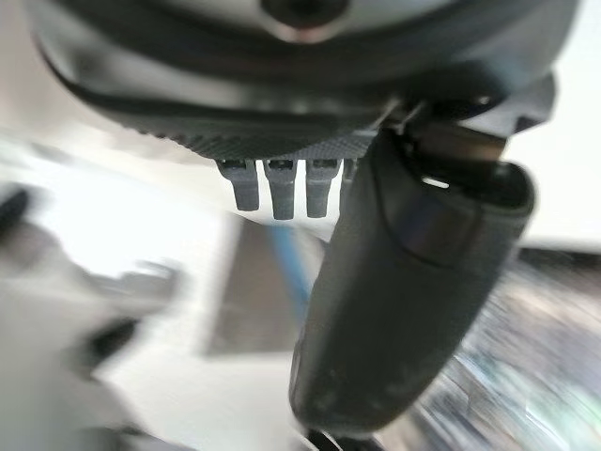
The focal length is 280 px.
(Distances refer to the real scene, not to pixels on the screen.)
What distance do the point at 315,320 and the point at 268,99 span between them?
0.175 ft

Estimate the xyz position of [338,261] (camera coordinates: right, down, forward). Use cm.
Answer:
(0.6, 0.5, 6.6)

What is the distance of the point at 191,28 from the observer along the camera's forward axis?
0.04 metres

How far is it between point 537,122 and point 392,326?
0.156 ft

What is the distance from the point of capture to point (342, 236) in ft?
0.22

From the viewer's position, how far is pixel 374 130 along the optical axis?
0.207 ft

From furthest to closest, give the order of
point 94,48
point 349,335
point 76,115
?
point 76,115, point 349,335, point 94,48

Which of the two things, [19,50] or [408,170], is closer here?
[408,170]

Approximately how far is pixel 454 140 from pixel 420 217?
0.61 inches

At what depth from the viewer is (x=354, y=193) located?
62 mm

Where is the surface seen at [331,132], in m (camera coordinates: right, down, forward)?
(0.004, -0.022, 0.061)

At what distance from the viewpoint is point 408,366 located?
66mm

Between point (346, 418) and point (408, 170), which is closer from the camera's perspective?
point (408, 170)

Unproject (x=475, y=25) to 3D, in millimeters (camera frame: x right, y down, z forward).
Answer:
(24, -32, 43)

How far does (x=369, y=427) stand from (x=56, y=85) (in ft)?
1.04

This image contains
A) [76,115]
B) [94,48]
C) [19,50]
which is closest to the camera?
[94,48]

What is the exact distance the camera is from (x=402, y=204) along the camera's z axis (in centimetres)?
5.1

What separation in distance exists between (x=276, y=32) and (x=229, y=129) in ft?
0.08

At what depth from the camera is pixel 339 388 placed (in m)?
0.08

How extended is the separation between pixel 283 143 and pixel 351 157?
29mm

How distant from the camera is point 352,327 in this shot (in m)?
0.07

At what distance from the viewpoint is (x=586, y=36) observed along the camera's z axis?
0.510ft

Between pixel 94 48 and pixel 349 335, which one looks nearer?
pixel 94 48
